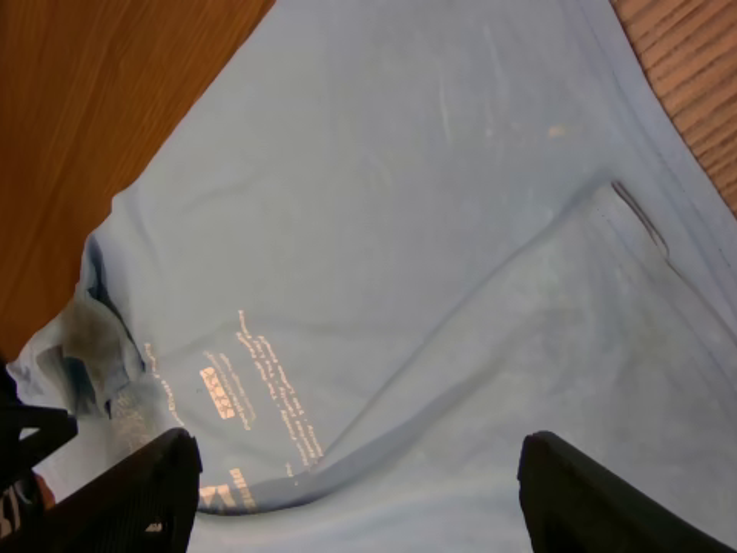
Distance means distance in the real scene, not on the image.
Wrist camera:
Give me the direct distance from the spot at pixel (x=684, y=83) to the spot at pixel (x=86, y=269). Answer in a sentence. -> The direct distance between the spot at pixel (x=684, y=83) and the spot at pixel (x=86, y=269) works out to 44.6 cm.
Along the viewing direction, how far away is the spot at pixel (x=573, y=513)? Answer in a sentence. -> The estimated depth of the spot at pixel (x=573, y=513) from the camera is 7.4 cm.
Point to the shirt, then give the depth in cm. -> (x=409, y=229), 25.8 cm
